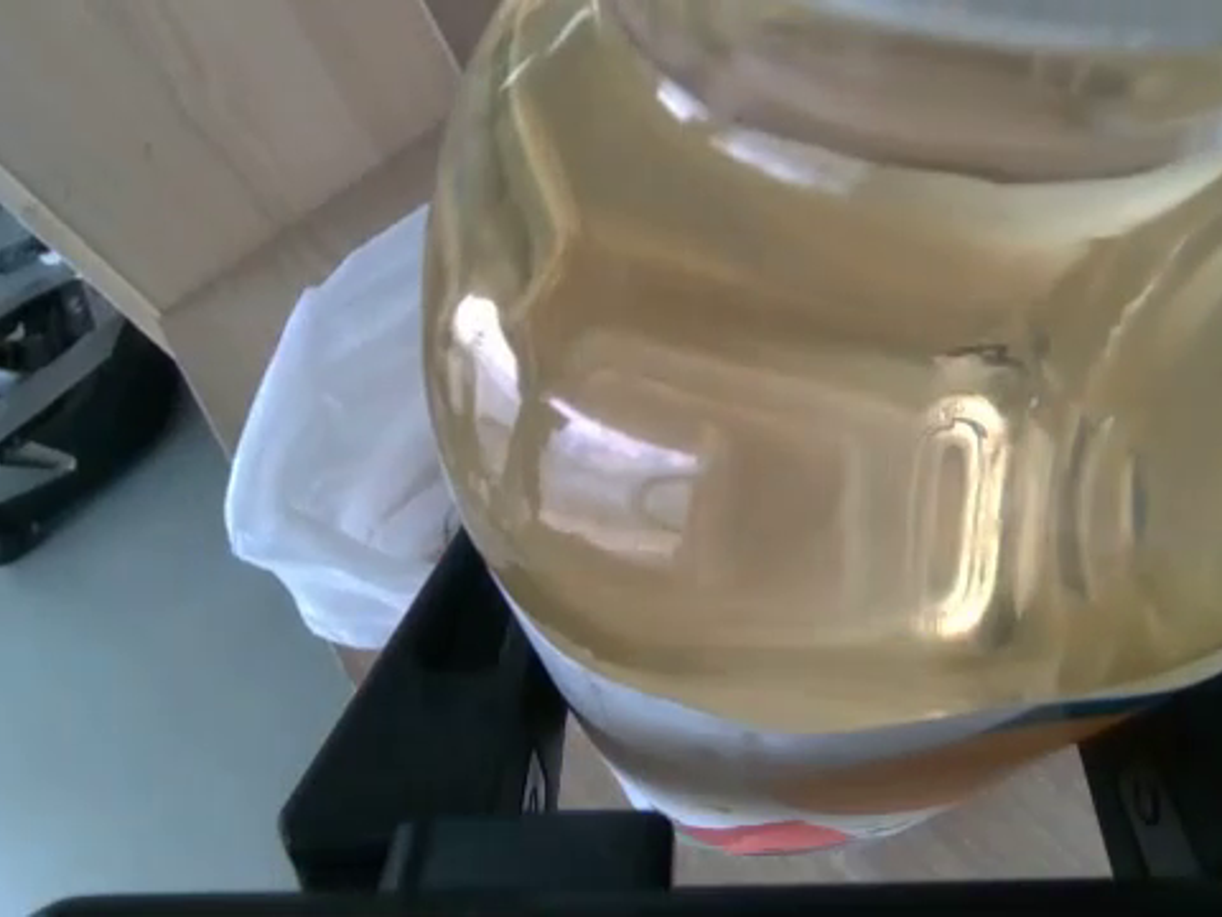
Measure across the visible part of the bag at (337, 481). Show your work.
Real size ≈ 17.6 cm
Edge pixels: (318, 286), (354, 646)
Size in pixels = √((354 - 318)² + (646 - 286)²) = 362 px
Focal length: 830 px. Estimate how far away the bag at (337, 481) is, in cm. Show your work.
Distance from the camera = focal length · real size / size in pixels = 830 · 17.6 / 362 = 40.4 cm
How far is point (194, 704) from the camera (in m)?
1.357
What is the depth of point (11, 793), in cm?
131.4
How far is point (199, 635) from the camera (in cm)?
144.3
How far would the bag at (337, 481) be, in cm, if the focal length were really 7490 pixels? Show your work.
Distance from the camera = focal length · real size / size in pixels = 7490 · 17.6 / 362 = 364.2 cm
